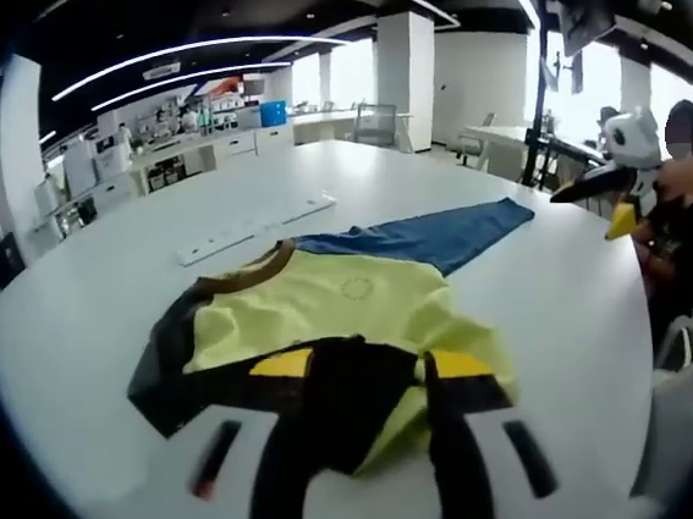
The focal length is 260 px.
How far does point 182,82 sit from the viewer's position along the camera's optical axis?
406.7 cm

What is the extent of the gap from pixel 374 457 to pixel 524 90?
16.103 feet

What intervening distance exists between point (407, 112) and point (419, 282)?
4.121 metres

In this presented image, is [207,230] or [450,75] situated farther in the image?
[450,75]

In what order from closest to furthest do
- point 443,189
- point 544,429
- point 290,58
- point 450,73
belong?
point 544,429 < point 443,189 < point 450,73 < point 290,58

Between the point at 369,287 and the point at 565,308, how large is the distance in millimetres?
242

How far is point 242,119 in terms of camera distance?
231.4 cm

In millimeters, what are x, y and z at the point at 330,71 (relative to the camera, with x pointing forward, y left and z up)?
(4922, 483, 4444)

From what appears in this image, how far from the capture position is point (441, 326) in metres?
0.184

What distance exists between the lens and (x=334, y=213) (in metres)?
0.441

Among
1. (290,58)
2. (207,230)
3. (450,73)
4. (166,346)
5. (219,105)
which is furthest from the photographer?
(290,58)

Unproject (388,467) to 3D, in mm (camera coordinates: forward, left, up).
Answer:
(130, -24, -141)

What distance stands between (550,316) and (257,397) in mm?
295

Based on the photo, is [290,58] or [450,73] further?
[290,58]

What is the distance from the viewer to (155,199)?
63.2 cm

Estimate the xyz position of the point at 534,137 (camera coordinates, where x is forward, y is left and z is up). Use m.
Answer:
(0.599, -0.606, 0.395)

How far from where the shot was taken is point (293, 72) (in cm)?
551.2

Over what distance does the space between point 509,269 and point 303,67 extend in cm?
723.7

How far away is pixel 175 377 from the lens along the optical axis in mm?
169

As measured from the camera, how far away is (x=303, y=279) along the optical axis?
297 millimetres

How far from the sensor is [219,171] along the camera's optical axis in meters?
0.779

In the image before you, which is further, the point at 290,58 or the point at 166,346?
the point at 290,58

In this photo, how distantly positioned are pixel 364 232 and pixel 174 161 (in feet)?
16.239
